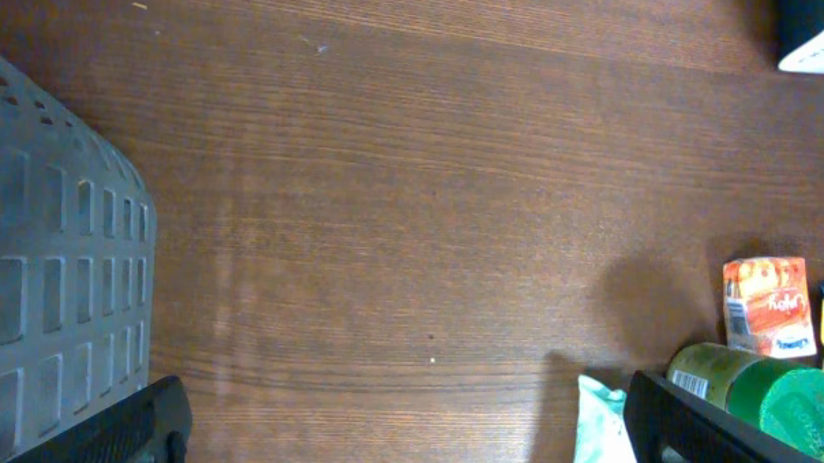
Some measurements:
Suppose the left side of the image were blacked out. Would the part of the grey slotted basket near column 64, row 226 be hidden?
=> yes
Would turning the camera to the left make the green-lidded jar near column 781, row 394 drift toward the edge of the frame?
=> yes
